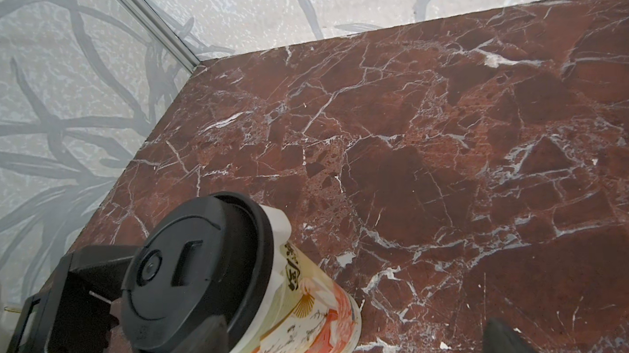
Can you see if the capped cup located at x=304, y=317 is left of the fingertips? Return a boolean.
true
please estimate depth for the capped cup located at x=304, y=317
18.1 centimeters
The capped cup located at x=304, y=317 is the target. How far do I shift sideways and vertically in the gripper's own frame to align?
left by 3.0 centimeters, down by 7.3 centimeters
